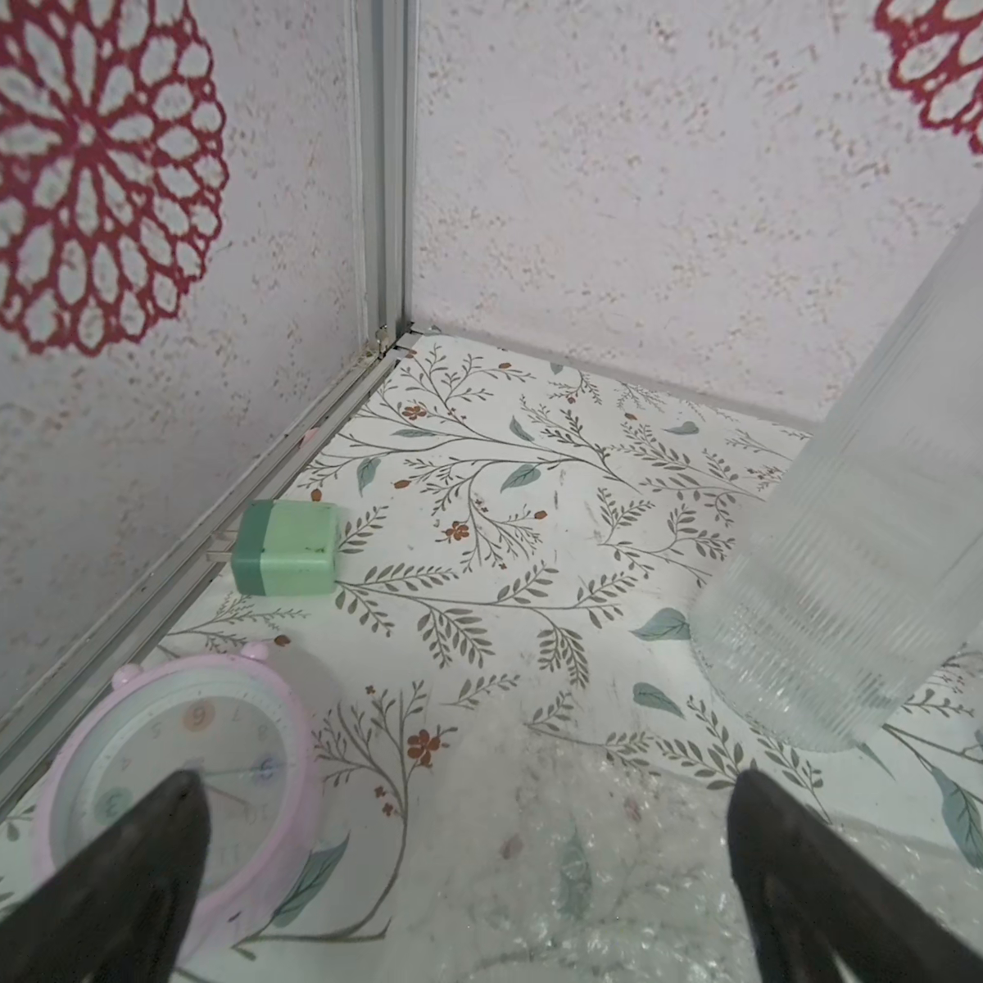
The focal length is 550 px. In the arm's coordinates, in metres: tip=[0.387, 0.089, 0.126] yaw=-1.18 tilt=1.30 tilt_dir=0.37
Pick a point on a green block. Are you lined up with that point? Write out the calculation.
Green block: pixel (281, 561)
Going straight down, the gripper lands at: (453, 949)
Offset right in the picture ≈ -0.081 m
Offset up in the picture ≈ 0.125 m
Picture right, in the arm's axes = (cos(yaw), sin(yaw)) = (cos(-1.18), sin(-1.18)) = (0.381, -0.925)
Picture up, in the arm's axes = (-sin(yaw), cos(yaw)) = (0.925, 0.381)
Move = offset right × picture right + offset up × picture up = -0.081 × (0.381, -0.925) + 0.125 × (0.925, 0.381) = (0.085, 0.123) m
Goal = tip + move = (0.387, 0.089) + (0.085, 0.123) = (0.472, 0.212) m
Distance to move = √(0.085² + 0.123²) = 0.150 m
Lined up (within 0.02 m)? 0.150 ≥ 0.02, so no
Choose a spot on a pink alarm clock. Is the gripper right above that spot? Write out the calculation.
Pink alarm clock: pixel (210, 714)
Going straight down, the gripper lands at: (453, 949)
Offset right in the picture ≈ -0.090 m
Offset up in the picture ≈ 0.060 m
Picture right, in the arm's axes = (cos(yaw), sin(yaw)) = (cos(-1.18), sin(-1.18)) = (0.381, -0.925)
Picture up, in the arm's axes = (-sin(yaw), cos(yaw)) = (0.925, 0.381)
Move = offset right × picture right + offset up × picture up = -0.090 × (0.381, -0.925) + 0.060 × (0.925, 0.381) = (0.021, 0.106) m
Goal = tip + move = (0.387, 0.089) + (0.021, 0.106) = (0.408, 0.195) m
Distance to move = √(0.021² + 0.106²) = 0.108 m
Lined up (within 0.02 m)? 0.108 ≥ 0.02, so no
